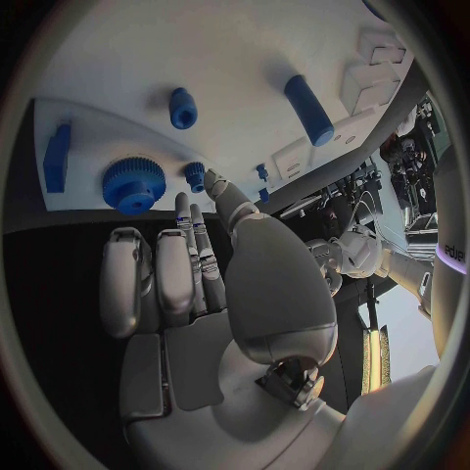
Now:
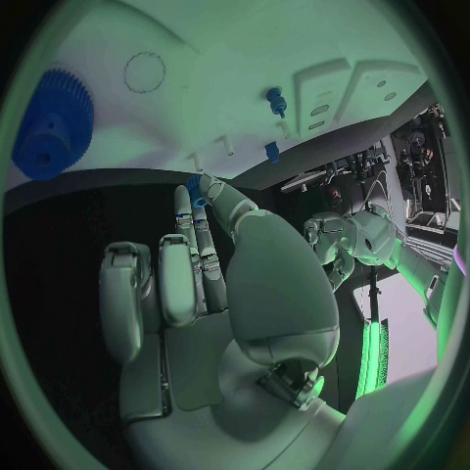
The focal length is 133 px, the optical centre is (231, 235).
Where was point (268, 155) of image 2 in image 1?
[261, 197]
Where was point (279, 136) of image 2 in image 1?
[267, 185]
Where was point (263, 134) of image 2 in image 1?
[256, 186]
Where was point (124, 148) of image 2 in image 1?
[168, 200]
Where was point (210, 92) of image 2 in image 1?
[222, 173]
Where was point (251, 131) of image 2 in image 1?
[247, 186]
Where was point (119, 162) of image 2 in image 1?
[162, 207]
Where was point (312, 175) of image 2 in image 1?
[309, 201]
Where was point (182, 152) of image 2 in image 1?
[202, 202]
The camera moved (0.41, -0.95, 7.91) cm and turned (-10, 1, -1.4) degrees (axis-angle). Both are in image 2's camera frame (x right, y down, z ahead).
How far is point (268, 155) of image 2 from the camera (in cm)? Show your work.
Same point in image 1: (261, 197)
Lens distortion: too large to triangulate
Depth ≈ 19.7 cm
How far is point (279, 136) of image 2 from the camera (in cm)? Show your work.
Same point in image 1: (267, 185)
Lens distortion: too large to triangulate
Depth ≈ 17.6 cm
